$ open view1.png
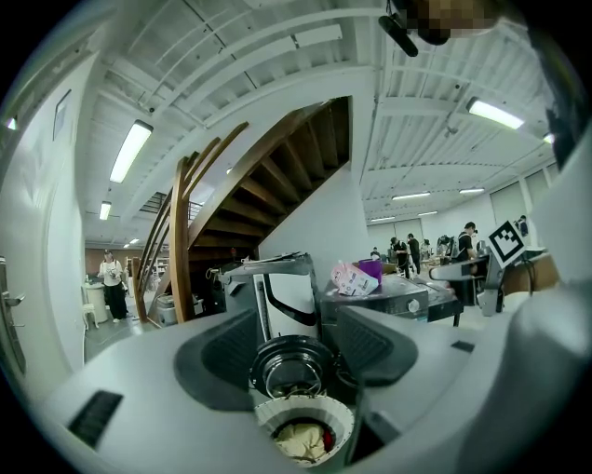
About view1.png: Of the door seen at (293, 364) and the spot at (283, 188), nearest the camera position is the door seen at (293, 364).
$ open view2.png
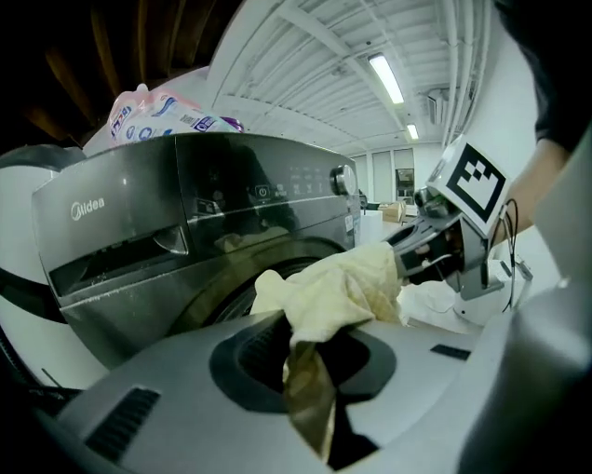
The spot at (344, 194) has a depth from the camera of 0.27 m.
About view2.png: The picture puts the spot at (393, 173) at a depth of 4.17 m.
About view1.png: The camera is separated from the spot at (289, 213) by 2.27 m.
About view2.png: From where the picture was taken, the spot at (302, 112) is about 2.42 m away.
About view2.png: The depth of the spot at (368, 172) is 4.67 m.
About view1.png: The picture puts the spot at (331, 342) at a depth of 0.66 m.
